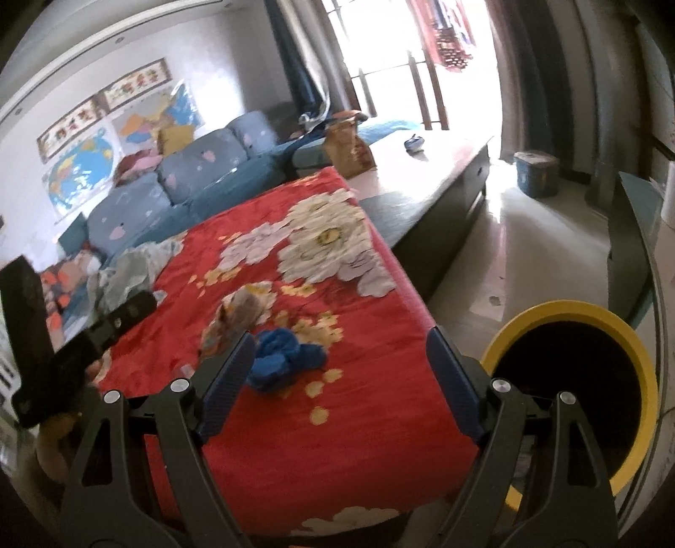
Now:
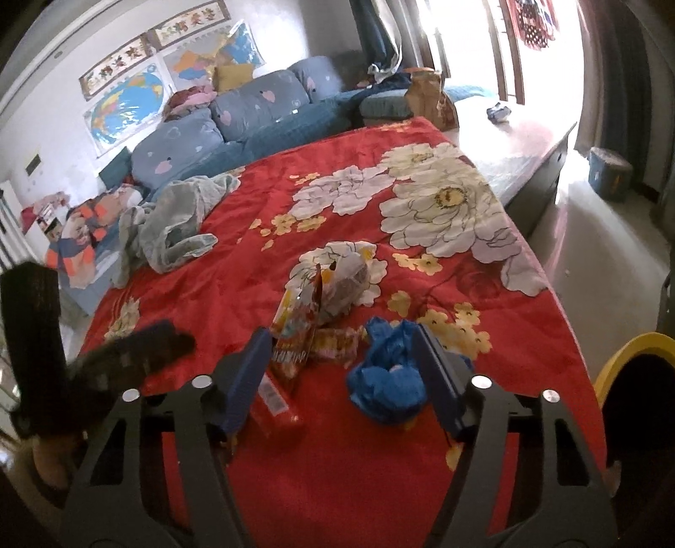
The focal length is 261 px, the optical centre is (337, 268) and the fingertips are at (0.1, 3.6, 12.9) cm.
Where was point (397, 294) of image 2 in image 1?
[280, 313]
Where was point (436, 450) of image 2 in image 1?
[304, 411]
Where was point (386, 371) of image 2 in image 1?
[262, 359]
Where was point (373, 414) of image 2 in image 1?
[255, 386]
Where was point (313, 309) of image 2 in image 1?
[220, 327]
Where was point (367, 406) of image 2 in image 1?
[252, 382]
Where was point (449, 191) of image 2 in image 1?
[328, 231]
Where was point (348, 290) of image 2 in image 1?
[244, 313]
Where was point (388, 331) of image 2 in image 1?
[267, 336]
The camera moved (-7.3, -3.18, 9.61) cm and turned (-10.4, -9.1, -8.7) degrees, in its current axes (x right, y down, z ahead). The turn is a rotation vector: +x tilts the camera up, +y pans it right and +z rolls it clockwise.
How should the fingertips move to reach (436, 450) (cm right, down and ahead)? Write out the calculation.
In image 1: (304, 411)
Lens distortion: too large to triangulate
Depth ≈ 12.4 cm
Right of the camera ≈ 6.2 cm
Down from the camera ≈ 11.3 cm
From the fingertips = (right, down, depth) - fingertips = (6.2, 11.3, 12.4) - (0.1, 3.6, 12.9) = (6.1, 7.7, -0.5) cm
Is that point where the fingertips would close? no
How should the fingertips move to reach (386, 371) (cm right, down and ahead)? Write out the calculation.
In image 1: (262, 359)
Lens distortion: too large to triangulate
Depth ≈ 15.5 cm
Right of the camera ≈ 3.1 cm
Down from the camera ≈ 6.6 cm
From the fingertips = (right, down, depth) - fingertips = (3.1, 6.6, 15.5) - (0.1, 3.6, 12.9) = (3.0, 3.0, 2.6) cm
Is that point where the fingertips would close? no
